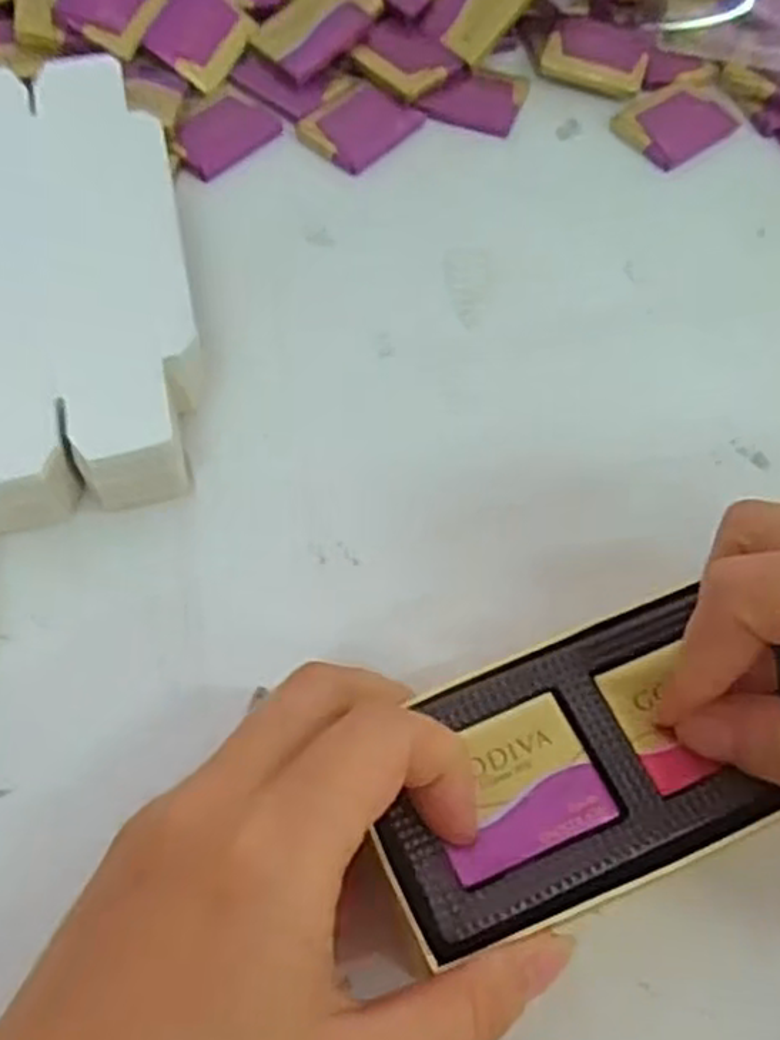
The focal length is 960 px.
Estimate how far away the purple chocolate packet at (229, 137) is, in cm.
35.5
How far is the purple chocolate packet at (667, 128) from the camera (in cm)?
36.7
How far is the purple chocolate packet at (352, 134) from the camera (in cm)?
35.9
